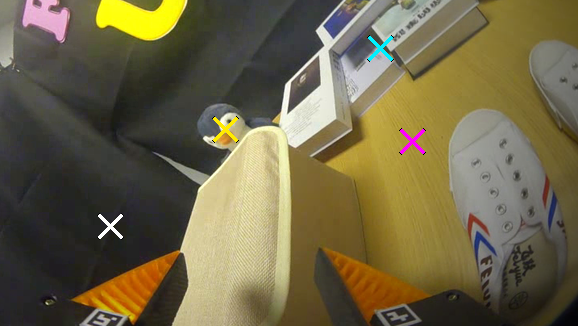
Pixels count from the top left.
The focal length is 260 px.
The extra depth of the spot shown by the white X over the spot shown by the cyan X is 31.6 cm.
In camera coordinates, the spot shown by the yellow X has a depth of 52.1 cm.
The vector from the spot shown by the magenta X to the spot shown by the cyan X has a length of 22.7 cm.
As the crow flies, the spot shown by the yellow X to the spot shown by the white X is 62.7 cm.
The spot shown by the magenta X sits 32.7 cm from the camera.
